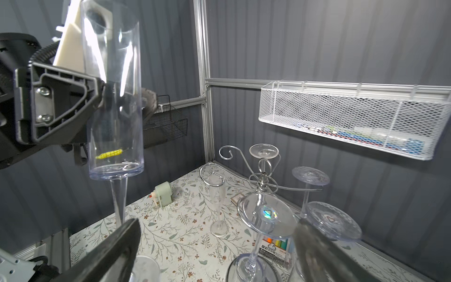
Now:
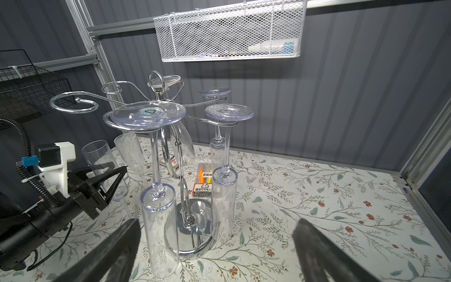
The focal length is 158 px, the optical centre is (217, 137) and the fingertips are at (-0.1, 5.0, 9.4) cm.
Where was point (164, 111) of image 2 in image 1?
[278, 215]
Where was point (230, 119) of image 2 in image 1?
[333, 237]
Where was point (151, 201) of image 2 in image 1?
[247, 274]
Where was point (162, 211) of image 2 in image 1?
out of view
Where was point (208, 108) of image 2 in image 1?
[309, 209]
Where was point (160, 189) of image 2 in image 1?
[254, 263]
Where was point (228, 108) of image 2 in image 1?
[329, 214]
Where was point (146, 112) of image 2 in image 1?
[264, 213]
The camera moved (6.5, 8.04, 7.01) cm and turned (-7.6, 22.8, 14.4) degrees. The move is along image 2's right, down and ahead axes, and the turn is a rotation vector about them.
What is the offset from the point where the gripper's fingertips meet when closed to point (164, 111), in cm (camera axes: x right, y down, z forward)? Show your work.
In image 1: (278, 215)
Lens distortion: small, but non-square pixels can throw off triangulation
Depth by eye ≈ 16.9 cm
Right of the camera ≈ -5.6 cm
Down from the camera ≈ -2.6 cm
From the fingertips = (right, down, depth) - fingertips = (-5.6, -2.6, 16.9) - (-0.1, 5.0, 9.4) = (-5.5, -7.6, 7.5) cm
Would the fingertips close on that exact spot? no
